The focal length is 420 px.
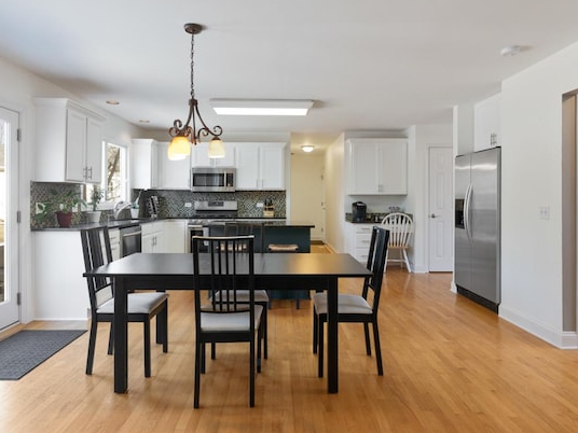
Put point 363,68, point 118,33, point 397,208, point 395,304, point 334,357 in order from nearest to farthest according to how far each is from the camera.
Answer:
point 334,357
point 118,33
point 363,68
point 395,304
point 397,208

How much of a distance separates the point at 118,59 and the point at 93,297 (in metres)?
2.11

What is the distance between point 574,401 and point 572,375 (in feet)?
1.46

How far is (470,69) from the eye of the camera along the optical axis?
3892 millimetres

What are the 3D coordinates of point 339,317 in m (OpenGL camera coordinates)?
(0.32, -0.65, -2.68)

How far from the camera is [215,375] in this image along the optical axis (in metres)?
2.75

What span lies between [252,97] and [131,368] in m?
3.31

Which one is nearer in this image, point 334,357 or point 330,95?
point 334,357

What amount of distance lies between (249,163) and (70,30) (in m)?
4.11

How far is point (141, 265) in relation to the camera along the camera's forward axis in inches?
105

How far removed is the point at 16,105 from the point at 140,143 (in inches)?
114

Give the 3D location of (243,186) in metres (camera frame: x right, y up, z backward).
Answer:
(-0.77, 0.50, -6.98)

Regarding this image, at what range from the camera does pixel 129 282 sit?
2472mm

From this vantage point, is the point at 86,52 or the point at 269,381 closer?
the point at 269,381

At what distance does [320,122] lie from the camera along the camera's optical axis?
6.43 meters

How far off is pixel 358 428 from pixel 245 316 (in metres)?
0.84

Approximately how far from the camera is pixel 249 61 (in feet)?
12.0

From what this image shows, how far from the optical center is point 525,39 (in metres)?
3.18

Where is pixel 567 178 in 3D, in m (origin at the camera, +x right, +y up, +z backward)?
(2.21, 0.30, -3.37)

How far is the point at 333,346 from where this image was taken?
252 cm

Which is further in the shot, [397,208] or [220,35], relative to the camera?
[397,208]

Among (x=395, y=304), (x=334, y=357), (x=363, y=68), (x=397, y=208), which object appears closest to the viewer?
(x=334, y=357)

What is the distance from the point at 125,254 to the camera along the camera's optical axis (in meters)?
4.33
